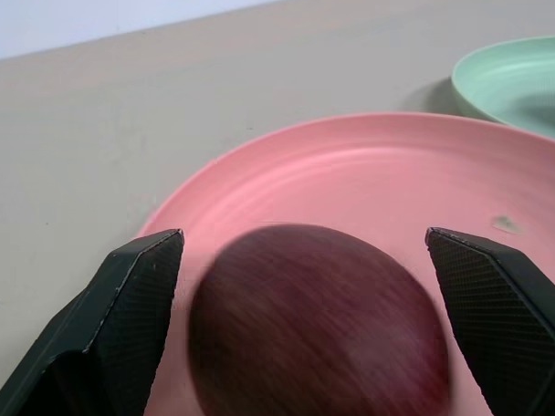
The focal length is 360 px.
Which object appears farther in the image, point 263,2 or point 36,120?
point 263,2

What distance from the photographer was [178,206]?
154 millimetres

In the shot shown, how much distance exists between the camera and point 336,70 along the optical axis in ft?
1.01

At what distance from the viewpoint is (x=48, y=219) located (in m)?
0.18

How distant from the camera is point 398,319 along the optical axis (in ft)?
0.26

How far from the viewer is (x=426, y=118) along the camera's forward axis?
181mm

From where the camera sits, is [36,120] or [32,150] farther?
[36,120]

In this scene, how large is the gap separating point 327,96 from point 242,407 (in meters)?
0.24

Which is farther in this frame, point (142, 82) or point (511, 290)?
point (142, 82)

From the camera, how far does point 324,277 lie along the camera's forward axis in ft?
0.27

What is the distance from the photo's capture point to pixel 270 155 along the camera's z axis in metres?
0.18

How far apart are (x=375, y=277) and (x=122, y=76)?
0.34m

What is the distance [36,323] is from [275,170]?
0.390 feet

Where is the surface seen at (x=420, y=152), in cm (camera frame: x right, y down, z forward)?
(7.2, -2.8, 18.2)

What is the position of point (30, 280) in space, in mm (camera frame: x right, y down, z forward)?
(-107, 31, 153)

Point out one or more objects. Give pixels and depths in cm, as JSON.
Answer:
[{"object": "red-purple fruit", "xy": [319, 327], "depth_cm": 7.3}, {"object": "pink plate", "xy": [364, 172], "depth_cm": 18.3}]

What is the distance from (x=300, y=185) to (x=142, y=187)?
0.292 ft

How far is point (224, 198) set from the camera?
0.16 m
